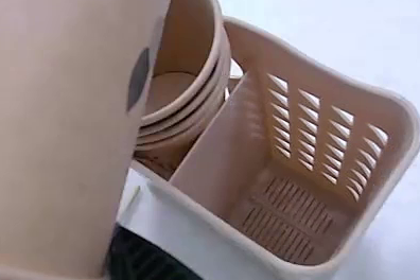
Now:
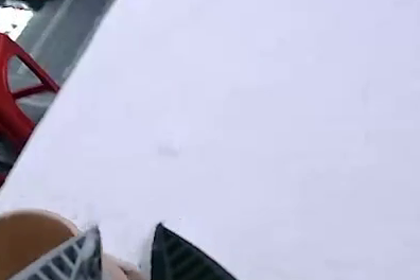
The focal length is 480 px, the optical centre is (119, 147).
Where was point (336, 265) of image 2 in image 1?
[388, 90]
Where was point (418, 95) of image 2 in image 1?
out of view
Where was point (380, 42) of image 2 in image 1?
out of view
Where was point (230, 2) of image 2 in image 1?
out of view
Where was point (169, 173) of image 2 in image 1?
out of view
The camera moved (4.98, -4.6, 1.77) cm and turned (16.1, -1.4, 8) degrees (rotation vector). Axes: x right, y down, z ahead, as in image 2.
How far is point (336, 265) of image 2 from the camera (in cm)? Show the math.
Match in image 1: (388, 90)
Lens distortion: small
With the camera's turn undone = (388, 90) rotated by (-16.1, 1.4, -8) degrees = (401, 187)
Parallax in y = 187 - 265 = -78 px
Pixels from centre = 187 - 147 = 40 px
Depth = (focal length * move down - pixels from centre * move ahead) / parallax = (480 * (-4.6) - 40 * 1.77) / (-78) = (-2208 - 70.8) / (-78) = -2278.8 / (-78) = 29.2 cm
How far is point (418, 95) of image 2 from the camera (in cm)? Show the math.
Match in image 1: out of view, so can't triangulate
Depth: about 32.9 cm
